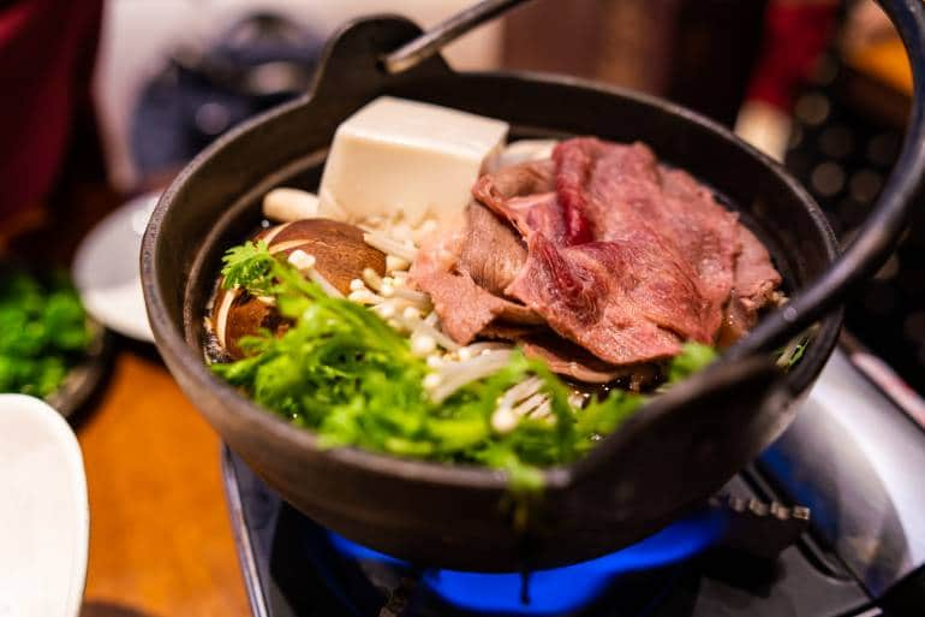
- How far does the camera sit from the green leafy vegetable at pixel 392,391?
- ~296 millimeters
- How far does the camera sit from the white tofu block?
- ~386 millimeters
- How far does the camera sit from the shiitake mushroom?
- ~360 millimeters
- How far does the camera sit from the sliced raw beef at pixel 596,261?
- ~348 millimeters
- How far does the camera sit from the spot at pixel 920,28?
- ~306 millimeters
- How far does the camera sit from the spot at pixel 482,274?
- ~351 millimeters
- Is the spot at pixel 876,437 nearer than 600 millimeters to the camera or not?
- yes
- Checking: how far is the spot at pixel 225,191 from my camera right now?
- ~382 millimeters
